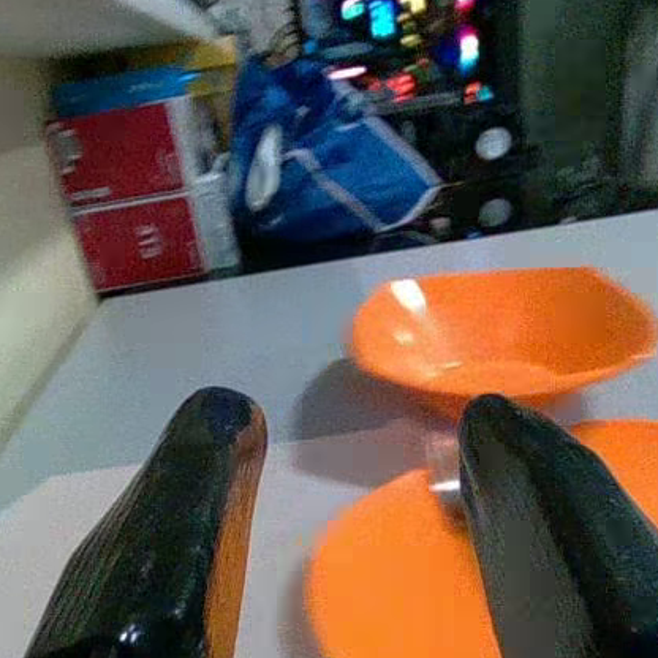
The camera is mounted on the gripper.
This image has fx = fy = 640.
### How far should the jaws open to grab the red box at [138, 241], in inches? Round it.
It's about 4 inches across.

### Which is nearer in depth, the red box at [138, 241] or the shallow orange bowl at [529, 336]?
Closer: the shallow orange bowl

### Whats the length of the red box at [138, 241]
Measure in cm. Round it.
14 centimeters or so.

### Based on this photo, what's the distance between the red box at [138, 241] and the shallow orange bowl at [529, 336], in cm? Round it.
Around 53 centimeters, point to point.

